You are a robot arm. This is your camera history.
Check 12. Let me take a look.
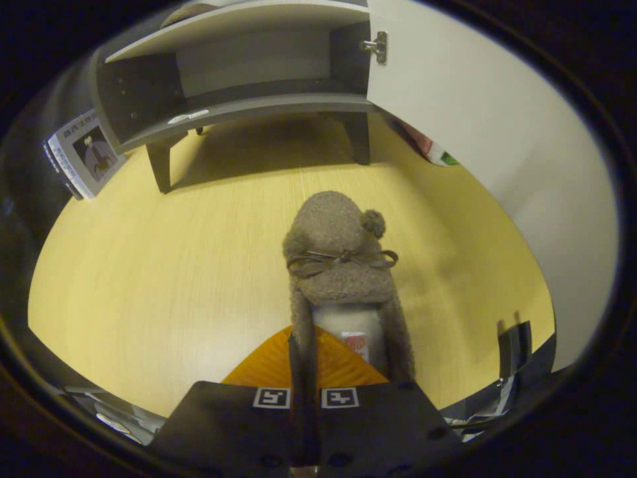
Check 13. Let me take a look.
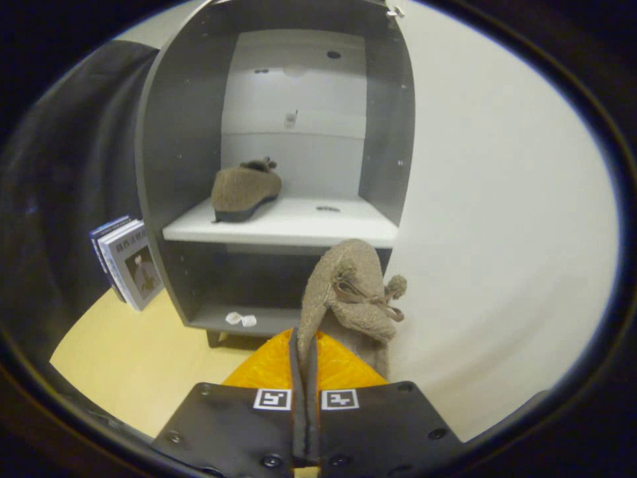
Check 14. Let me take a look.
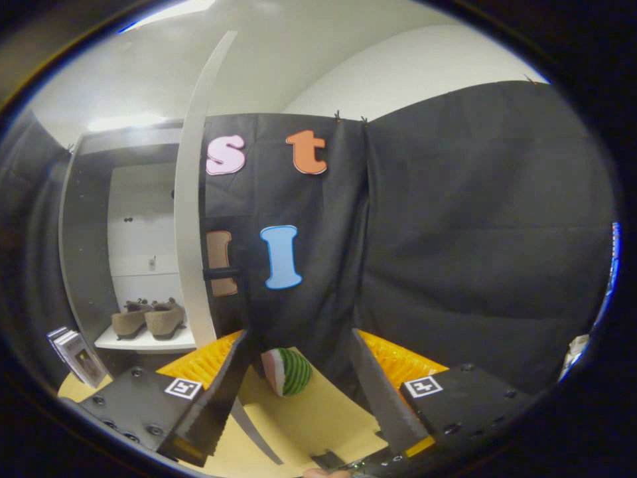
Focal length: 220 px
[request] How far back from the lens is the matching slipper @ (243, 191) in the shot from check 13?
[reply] Approx. 26 centimeters.
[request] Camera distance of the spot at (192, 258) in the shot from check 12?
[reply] Approx. 22 centimeters.
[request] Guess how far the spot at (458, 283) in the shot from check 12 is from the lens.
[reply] Approx. 23 centimeters.
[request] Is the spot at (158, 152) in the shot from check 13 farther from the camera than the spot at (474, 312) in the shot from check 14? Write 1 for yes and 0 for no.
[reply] 0
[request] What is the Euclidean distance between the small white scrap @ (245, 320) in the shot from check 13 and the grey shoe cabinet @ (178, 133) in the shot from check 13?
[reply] Approx. 37 centimeters.
